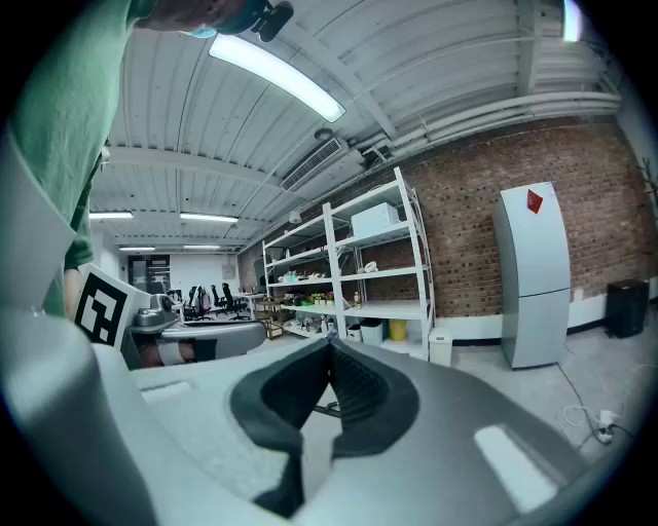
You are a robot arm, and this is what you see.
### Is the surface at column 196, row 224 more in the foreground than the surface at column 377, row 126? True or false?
false

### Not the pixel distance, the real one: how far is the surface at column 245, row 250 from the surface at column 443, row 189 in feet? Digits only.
21.1

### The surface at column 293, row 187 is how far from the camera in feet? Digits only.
8.0

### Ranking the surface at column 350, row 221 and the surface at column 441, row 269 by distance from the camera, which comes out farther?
surface at column 350, row 221

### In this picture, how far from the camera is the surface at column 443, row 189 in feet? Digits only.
5.0

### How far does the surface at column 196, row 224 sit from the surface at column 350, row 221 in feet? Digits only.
14.0

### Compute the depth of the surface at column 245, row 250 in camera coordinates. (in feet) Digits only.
19.0

